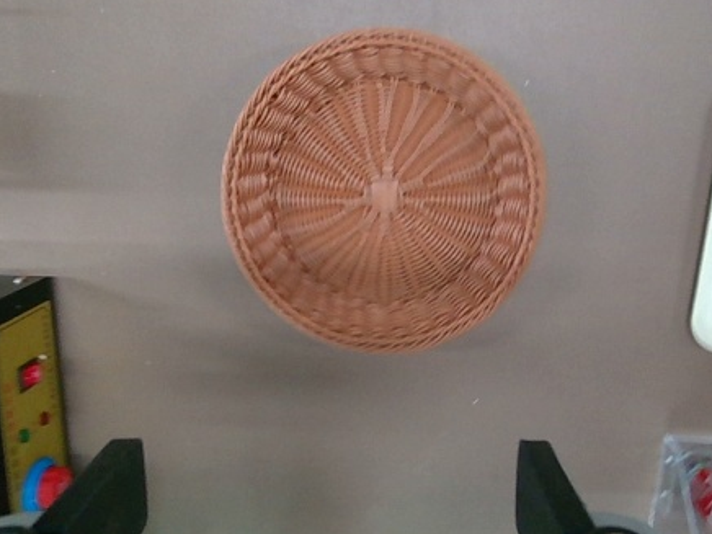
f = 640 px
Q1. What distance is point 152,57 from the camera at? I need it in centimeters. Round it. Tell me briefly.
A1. From the lens, point 152,57 is about 61 cm away.

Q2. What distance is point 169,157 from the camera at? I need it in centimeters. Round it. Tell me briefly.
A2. From the lens, point 169,157 is about 63 cm away.

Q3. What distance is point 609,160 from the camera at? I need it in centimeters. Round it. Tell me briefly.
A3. From the lens, point 609,160 is about 60 cm away.

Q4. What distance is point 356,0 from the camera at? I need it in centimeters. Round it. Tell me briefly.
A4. From the lens, point 356,0 is about 58 cm away.

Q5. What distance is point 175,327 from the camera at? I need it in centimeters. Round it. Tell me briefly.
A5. From the lens, point 175,327 is about 67 cm away.

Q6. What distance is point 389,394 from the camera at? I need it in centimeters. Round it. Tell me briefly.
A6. From the lens, point 389,394 is about 67 cm away.

